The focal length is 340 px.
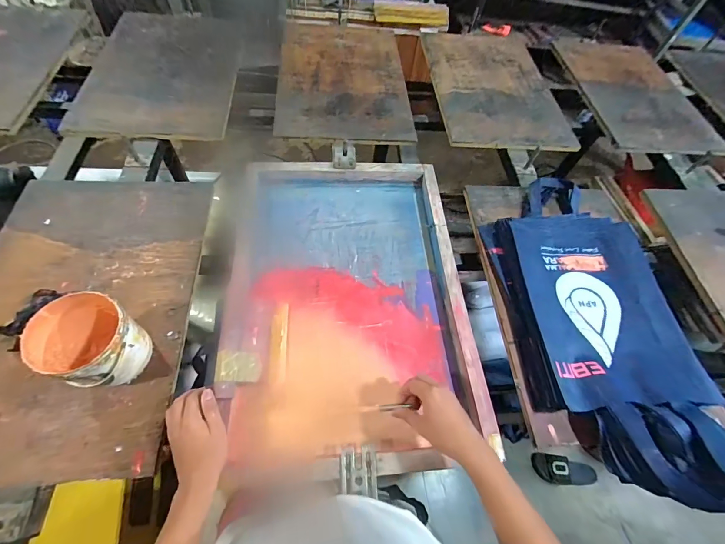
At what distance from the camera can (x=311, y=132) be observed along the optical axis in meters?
0.941

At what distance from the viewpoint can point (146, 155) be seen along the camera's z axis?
2.827ft

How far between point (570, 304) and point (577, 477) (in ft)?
3.560

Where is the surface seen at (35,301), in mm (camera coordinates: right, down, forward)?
(-568, 51, 582)

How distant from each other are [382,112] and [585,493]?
64.79 inches

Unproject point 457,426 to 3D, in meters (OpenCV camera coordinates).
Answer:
(0.128, 0.210, 0.455)

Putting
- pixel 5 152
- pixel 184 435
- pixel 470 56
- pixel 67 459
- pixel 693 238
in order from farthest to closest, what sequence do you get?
pixel 5 152 > pixel 470 56 > pixel 693 238 > pixel 67 459 > pixel 184 435

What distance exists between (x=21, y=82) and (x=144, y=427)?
1411 mm

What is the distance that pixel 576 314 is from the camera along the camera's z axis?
703 mm

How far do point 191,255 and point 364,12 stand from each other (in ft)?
6.026

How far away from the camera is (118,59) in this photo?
1.039m

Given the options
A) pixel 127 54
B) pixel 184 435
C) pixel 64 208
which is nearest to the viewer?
pixel 184 435

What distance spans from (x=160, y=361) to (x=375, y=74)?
1.068 metres

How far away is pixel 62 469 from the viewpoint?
0.507m

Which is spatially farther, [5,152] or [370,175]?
[5,152]

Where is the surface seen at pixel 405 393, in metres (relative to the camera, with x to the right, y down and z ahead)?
(0.065, 0.186, 0.511)

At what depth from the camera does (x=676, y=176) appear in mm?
1015

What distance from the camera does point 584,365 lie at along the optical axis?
61.9 cm

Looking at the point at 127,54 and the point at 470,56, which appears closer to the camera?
the point at 127,54

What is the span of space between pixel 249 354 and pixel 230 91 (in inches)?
33.62

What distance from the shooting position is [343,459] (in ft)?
1.645

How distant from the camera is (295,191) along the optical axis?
0.776 m
